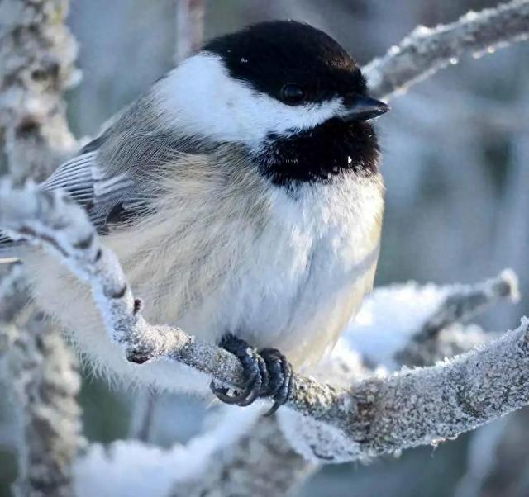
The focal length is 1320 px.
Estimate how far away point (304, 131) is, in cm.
24.9
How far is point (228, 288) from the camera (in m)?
0.243
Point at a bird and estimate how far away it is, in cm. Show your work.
Location: (232, 208)
Endpoints: (133, 380), (328, 36)
Span in pixels = √((328 - 133)² + (380 - 36)²) = 395 px
Real span ≈ 7.5 cm
Depth = focal length · real span / span in pixels = 1320 · 7.5 / 395 = 25.1 cm
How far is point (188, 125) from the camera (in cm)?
25.8
